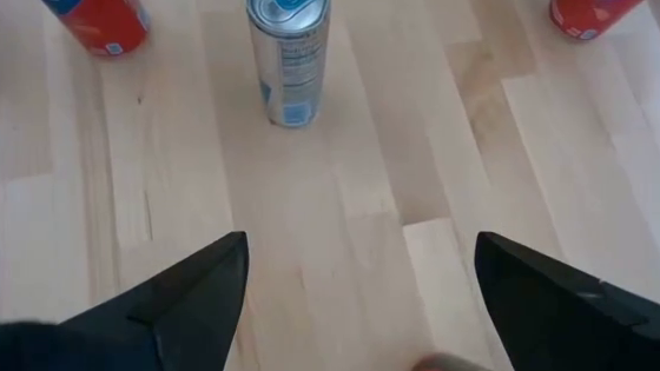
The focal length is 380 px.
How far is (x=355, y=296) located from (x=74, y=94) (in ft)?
1.003

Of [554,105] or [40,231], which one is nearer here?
[40,231]

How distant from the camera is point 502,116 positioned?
37.6cm

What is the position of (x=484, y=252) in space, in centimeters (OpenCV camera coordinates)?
(4.3, 1.9, 10.6)

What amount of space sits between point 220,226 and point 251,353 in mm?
105

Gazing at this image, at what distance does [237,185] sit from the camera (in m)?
0.334

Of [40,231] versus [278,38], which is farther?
[40,231]

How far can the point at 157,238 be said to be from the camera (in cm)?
31.6

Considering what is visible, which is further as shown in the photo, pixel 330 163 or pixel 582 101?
pixel 582 101

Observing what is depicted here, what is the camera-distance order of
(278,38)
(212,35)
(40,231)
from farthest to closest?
(212,35) > (40,231) > (278,38)

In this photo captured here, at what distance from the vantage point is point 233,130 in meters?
0.347

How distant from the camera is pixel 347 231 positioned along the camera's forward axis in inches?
13.04

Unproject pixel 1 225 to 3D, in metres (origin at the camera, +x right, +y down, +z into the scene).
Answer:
(-0.267, 0.033, 0.309)

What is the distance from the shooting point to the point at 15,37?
353 mm

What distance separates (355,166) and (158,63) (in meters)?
0.208

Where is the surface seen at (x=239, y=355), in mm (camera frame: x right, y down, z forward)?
(-71, 133, 298)

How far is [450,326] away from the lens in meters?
0.318

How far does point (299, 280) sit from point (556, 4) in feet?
1.261

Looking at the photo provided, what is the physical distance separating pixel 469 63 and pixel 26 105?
16.43 inches

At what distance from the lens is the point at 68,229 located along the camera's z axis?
0.312m

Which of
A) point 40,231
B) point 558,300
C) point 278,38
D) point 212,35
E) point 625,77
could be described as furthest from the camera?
point 625,77

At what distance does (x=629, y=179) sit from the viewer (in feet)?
1.214

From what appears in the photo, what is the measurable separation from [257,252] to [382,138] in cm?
15.3
